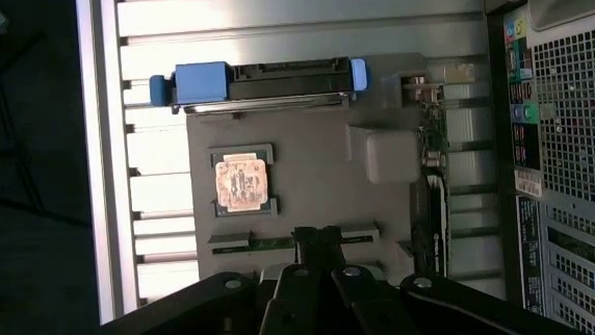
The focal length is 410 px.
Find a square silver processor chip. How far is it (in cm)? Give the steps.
Location: (241, 182)
Edges: (241, 160), (243, 211)
Apparent size = sqrt((243 - 241)^2 + (211 - 160)^2) = 51 px
Real size ≈ 4.4 cm
Depth = focal length * real size / apparent size = 410 * 4.4 / 51 = 35.4 cm
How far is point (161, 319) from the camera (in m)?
0.083
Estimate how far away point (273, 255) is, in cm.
36.3
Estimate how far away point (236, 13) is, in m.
0.373
